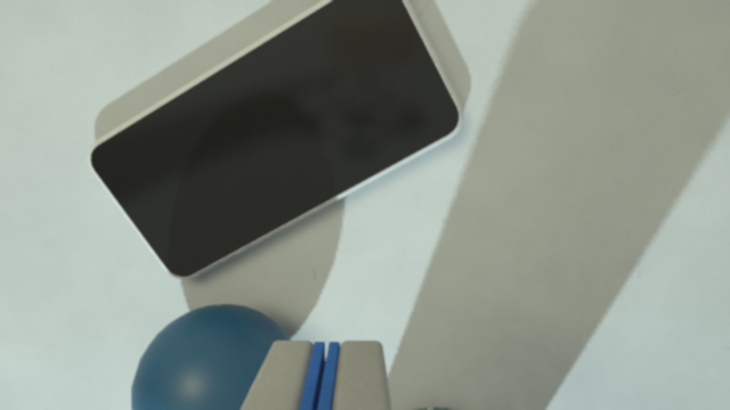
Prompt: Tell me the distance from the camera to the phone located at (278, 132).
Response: 0.203 m

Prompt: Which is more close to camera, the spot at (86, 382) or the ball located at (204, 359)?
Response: the ball located at (204, 359)

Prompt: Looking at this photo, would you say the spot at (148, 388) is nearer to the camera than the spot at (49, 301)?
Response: yep

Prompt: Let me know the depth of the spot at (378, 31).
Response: 0.191 m

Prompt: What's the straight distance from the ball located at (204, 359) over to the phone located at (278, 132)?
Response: 0.089 m

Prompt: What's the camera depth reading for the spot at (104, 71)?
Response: 0.205 m

